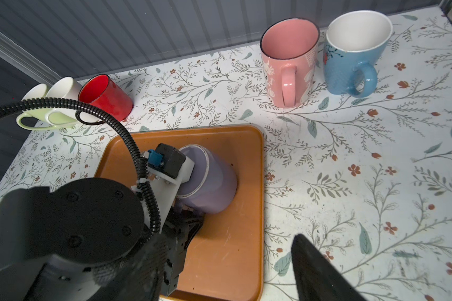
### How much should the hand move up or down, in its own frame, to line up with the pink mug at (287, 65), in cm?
In gripper coordinates, the vertical correction needed to align with the pink mug at (287, 65) is 6.2 cm up.

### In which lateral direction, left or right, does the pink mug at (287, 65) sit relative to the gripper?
My answer: right.

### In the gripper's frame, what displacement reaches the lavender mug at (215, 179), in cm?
You'd move 1.7 cm to the left, 7.1 cm down and 14.1 cm forward.

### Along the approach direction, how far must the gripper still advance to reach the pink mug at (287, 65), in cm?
21.4 cm in the pointing direction.

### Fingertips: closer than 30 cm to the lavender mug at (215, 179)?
Yes

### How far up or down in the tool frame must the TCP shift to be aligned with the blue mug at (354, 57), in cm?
In the gripper's own frame, the vertical correction needed to align with the blue mug at (354, 57) is 7.2 cm up.

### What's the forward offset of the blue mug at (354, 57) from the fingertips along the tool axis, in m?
Looks like 0.208 m.

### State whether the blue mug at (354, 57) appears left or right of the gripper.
Pretty sure it's right.

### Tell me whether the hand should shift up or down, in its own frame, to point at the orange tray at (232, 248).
For pointing at the orange tray at (232, 248), the required vertical shift in the end effector's frame is down.

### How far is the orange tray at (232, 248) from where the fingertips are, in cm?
20.6 cm in a straight line.

